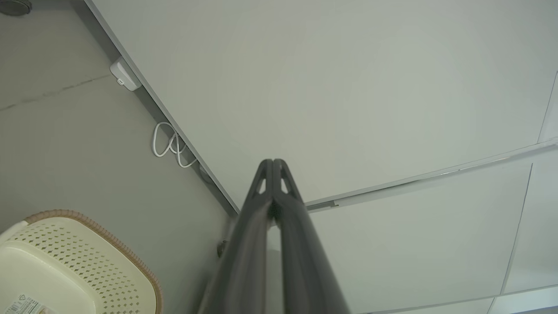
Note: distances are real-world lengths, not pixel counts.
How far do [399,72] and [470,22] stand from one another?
0.21 m

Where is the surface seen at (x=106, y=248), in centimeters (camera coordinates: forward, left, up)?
(36.6, 31.0, -17.6)

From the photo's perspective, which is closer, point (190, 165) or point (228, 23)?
point (228, 23)

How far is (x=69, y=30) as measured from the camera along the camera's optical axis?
0.55 meters

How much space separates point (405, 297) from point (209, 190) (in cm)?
143.7

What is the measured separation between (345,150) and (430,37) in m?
0.41

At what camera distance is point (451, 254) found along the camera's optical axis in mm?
1070

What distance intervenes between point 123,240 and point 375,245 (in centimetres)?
106.4

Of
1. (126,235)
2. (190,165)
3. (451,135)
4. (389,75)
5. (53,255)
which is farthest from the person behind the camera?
(190,165)

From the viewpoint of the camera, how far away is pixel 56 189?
1.398ft

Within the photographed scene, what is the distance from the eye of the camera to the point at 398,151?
2.518 feet

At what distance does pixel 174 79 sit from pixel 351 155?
65.6 cm

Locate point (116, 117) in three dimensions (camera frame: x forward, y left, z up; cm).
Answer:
(61.4, 48.3, 9.8)

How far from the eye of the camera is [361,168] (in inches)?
32.20

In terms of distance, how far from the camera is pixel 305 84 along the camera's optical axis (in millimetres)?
653

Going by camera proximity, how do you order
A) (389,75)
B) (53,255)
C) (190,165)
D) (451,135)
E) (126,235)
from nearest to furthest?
(53,255), (126,235), (389,75), (451,135), (190,165)

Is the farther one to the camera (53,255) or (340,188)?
(340,188)

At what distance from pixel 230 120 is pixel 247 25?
29.4 cm

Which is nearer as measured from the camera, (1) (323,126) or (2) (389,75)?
(2) (389,75)

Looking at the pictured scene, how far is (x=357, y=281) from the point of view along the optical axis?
49.79 inches

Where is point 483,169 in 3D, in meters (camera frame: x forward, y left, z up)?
(0.775, -0.770, -0.074)

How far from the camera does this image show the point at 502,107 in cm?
64.8

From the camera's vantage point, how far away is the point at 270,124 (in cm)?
73.1
